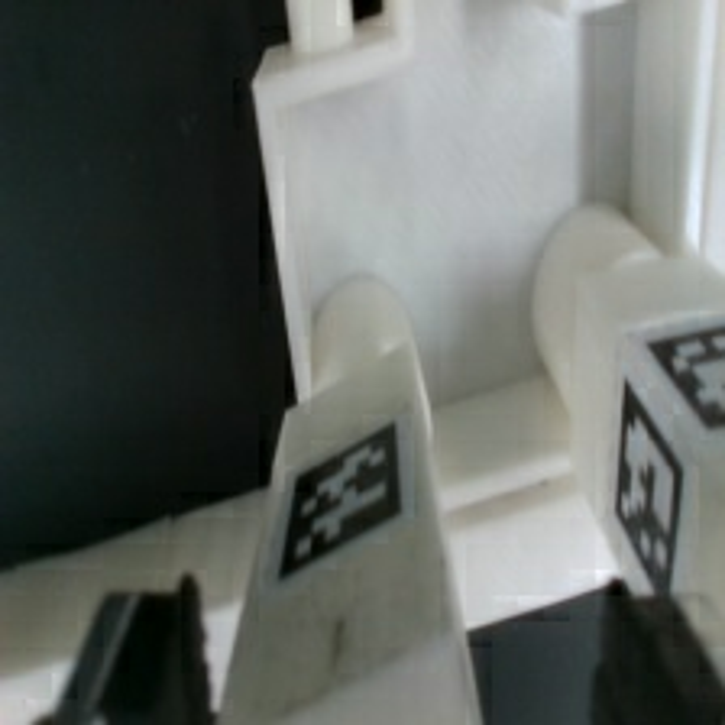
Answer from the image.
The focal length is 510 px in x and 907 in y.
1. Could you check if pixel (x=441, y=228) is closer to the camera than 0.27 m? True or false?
True
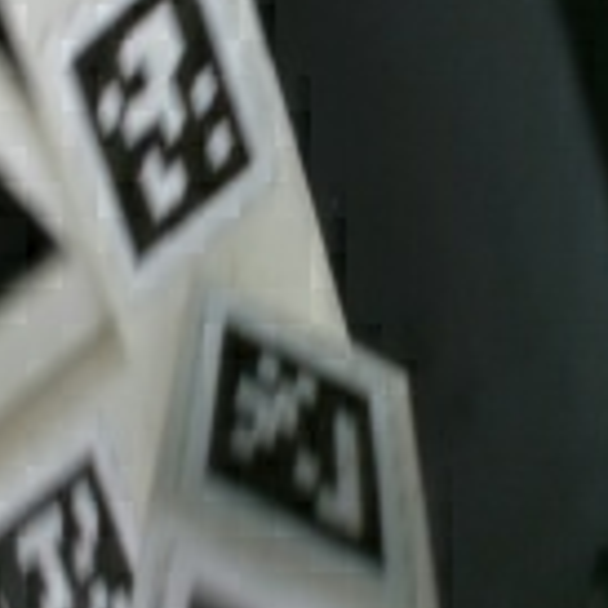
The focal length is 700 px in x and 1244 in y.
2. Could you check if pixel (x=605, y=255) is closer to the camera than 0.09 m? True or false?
False
